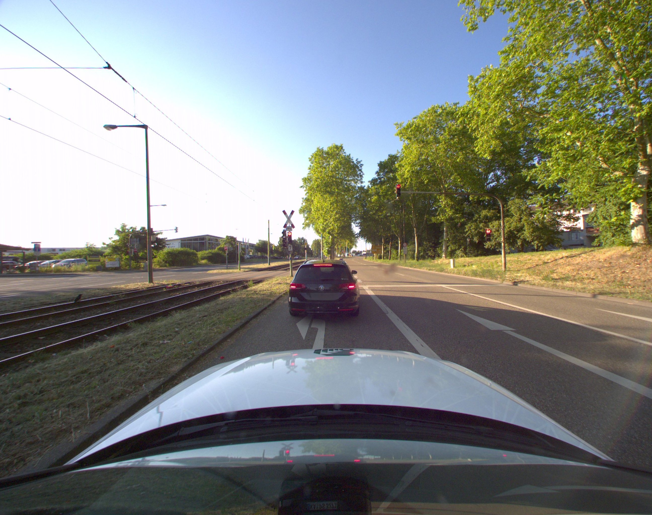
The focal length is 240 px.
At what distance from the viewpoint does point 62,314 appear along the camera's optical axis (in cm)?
739

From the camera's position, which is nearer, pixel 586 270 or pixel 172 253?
pixel 586 270

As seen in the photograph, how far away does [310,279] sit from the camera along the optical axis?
217 inches

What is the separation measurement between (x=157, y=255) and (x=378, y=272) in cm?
4155

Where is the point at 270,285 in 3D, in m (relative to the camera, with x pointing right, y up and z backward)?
(-2.96, -1.40, -11.92)

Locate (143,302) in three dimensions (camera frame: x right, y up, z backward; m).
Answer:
(-7.06, -1.75, -9.22)

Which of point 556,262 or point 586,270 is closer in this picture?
point 586,270

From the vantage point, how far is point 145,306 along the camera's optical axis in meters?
8.22

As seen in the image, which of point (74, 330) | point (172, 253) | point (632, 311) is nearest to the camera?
point (74, 330)

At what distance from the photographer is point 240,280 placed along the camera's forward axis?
16237 millimetres

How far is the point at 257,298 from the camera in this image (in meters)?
8.19

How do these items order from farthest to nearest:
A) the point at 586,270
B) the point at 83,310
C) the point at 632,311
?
the point at 586,270 > the point at 83,310 > the point at 632,311

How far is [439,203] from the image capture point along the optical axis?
31.1 meters

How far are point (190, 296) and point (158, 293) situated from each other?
2.07m

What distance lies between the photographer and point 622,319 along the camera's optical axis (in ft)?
18.3

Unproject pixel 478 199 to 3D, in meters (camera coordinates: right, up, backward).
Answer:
(18.79, 7.07, -30.97)

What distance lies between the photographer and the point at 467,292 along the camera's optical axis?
386 inches

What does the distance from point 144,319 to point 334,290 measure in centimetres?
498

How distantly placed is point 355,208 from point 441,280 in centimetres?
2364

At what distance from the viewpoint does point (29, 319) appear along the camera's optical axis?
6599mm

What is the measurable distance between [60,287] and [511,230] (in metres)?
39.4

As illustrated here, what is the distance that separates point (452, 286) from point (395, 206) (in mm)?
41286

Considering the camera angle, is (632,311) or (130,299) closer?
(632,311)
